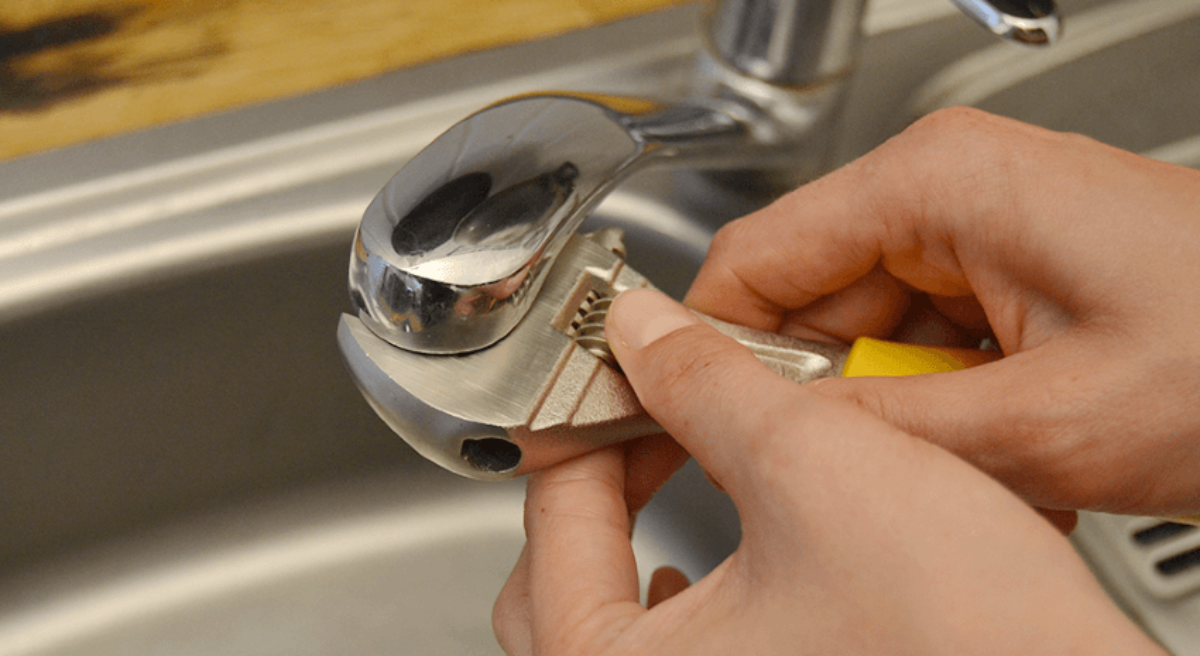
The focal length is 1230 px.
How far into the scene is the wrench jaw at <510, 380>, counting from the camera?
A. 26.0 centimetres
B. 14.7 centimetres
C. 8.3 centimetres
A. 26.0 centimetres
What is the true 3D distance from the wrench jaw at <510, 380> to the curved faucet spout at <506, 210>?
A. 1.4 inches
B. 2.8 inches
A. 1.4 inches
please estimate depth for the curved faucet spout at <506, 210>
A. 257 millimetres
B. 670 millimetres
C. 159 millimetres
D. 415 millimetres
A. 257 millimetres
